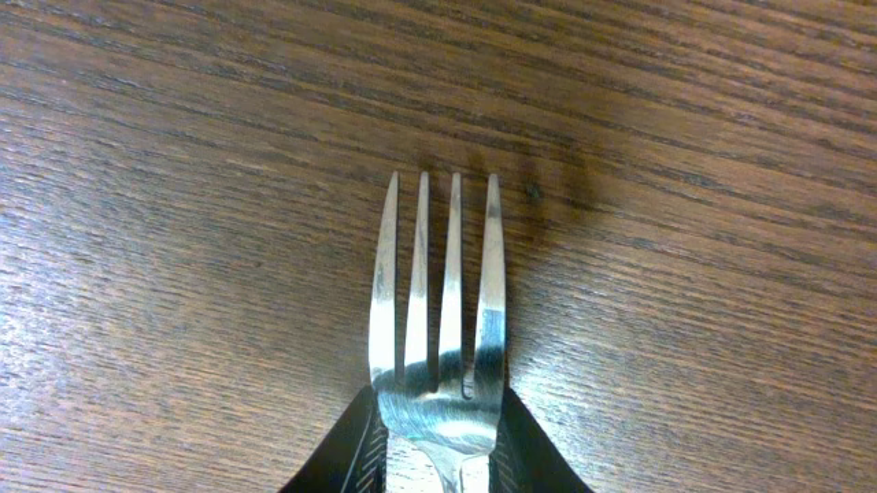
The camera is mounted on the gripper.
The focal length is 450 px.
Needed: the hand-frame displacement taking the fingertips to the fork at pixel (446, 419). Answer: Right by 0.3 cm, then down by 0.1 cm, then back by 0.3 cm.
